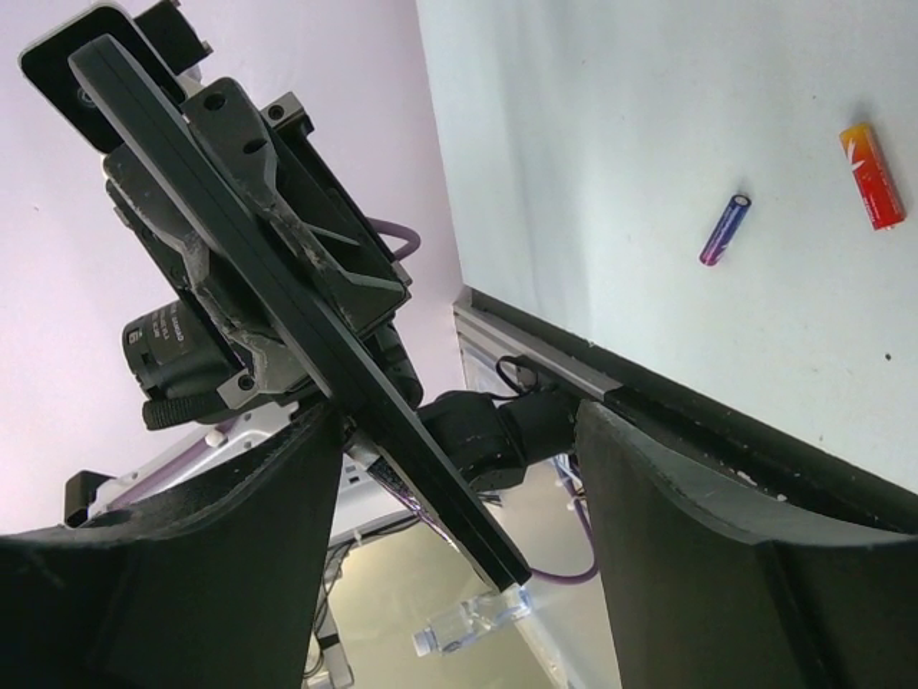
Which side of the purple-blue battery near [735, 211] do I nudge, left or right, so it ends up farther from the middle of the image?
=> Left.
Was the camera aimed too far left to have the purple-blue battery near [735, 211] centred?
=> Yes.
